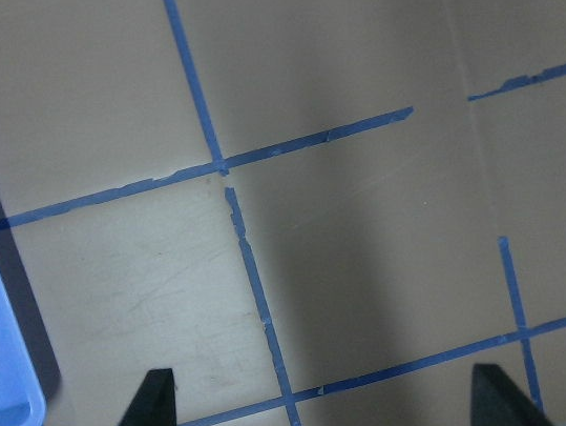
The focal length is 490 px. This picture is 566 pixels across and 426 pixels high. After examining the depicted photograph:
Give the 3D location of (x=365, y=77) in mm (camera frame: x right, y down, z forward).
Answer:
(75, -122, 434)

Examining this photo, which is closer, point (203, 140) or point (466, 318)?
point (203, 140)

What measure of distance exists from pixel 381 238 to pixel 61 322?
1.036ft

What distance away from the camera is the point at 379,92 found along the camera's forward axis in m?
0.436

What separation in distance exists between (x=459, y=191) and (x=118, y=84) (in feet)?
1.072

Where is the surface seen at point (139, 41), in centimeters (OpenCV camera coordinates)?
(-12.8, -15.2, 42.7)

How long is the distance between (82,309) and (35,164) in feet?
0.469

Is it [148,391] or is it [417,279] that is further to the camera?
[417,279]

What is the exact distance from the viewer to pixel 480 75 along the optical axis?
0.434 meters

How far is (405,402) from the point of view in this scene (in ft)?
1.587

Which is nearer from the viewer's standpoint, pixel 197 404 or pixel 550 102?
pixel 550 102

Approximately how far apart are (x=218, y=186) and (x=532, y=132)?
29.2 cm

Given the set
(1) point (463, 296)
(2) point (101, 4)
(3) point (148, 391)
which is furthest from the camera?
(1) point (463, 296)

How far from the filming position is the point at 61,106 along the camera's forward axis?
436mm

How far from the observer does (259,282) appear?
18.23 inches

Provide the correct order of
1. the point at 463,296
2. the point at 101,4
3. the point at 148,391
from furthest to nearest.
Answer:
the point at 463,296 > the point at 101,4 > the point at 148,391

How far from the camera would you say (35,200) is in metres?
0.449

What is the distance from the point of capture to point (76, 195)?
44.9 centimetres

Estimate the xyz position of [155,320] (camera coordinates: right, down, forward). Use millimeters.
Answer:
(-122, 103, 469)

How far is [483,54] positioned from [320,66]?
14.6 cm

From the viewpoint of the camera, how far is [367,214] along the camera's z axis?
45.3 centimetres

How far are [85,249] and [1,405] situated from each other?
0.173 m

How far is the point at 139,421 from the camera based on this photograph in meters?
0.117
